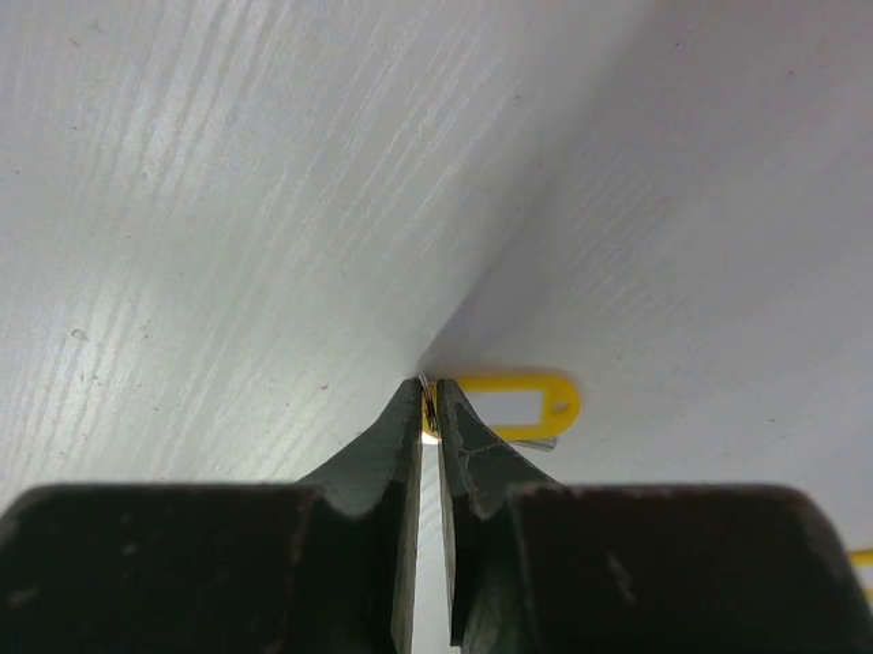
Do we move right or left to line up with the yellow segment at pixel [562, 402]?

right

